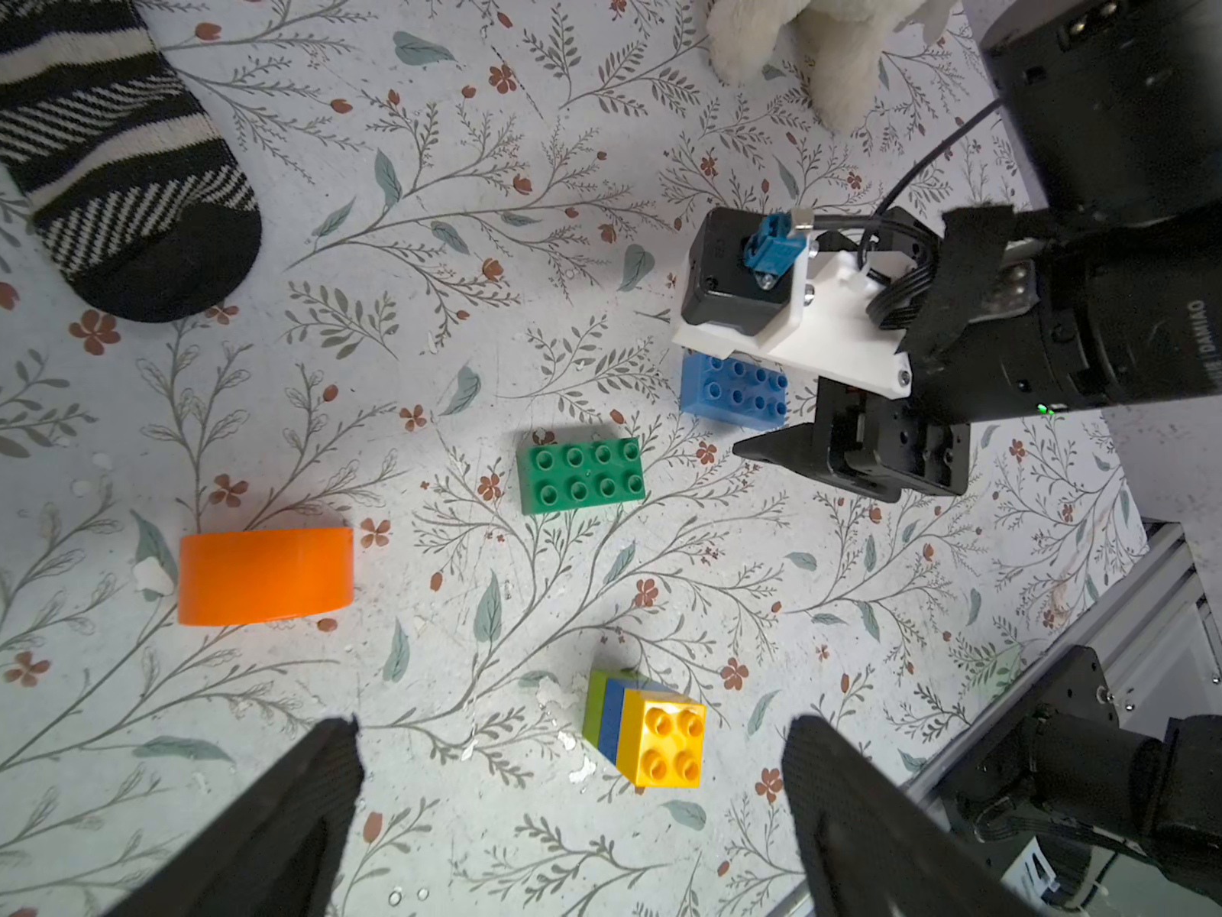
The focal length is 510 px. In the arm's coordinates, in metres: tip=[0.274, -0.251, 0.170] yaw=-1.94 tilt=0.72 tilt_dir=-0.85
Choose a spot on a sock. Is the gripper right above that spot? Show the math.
Sock: pixel (108, 144)
Spot straight below the gripper: (457, 621)
Error right in the image ≈ -0.148 m
Error up in the image ≈ 0.186 m
Image right, in the arm's axes = (cos(yaw), sin(yaw)) = (cos(-1.94), sin(-1.94)) = (-0.361, -0.933)
Image up, in the arm's axes = (-sin(yaw), cos(yaw)) = (0.933, -0.361)
Move = error right × image right + error up × image up = -0.148 × (-0.361, -0.933) + 0.186 × (0.933, -0.361) = (0.227, 0.071) m
New position = tip + move = (0.274, -0.251) + (0.227, 0.071) = (0.501, -0.180) m
Distance to move = √(0.227² + 0.071²) = 0.238 m
Lined up (within 0.02 m)? 0.238 ≥ 0.02, so no
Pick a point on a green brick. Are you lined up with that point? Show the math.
Green brick: pixel (571, 475)
Spot straight below the gripper: (457, 621)
Error right in the image ≈ 0.051 m
Error up in the image ≈ 0.066 m
Image right, in the arm's axes = (cos(yaw), sin(yaw)) = (cos(-1.94), sin(-1.94)) = (-0.361, -0.933)
Image up, in the arm's axes = (-sin(yaw), cos(yaw)) = (0.933, -0.361)
Move = error right × image right + error up × image up = 0.051 × (-0.361, -0.933) + 0.066 × (0.933, -0.361) = (0.043, -0.071) m
New position = tip + move = (0.274, -0.251) + (0.043, -0.071) = (0.317, -0.322) m
Distance to move = √(0.043² + (-0.071)²) = 0.083 m
Lined up (within 0.02 m)? 0.083 ≥ 0.02, so no
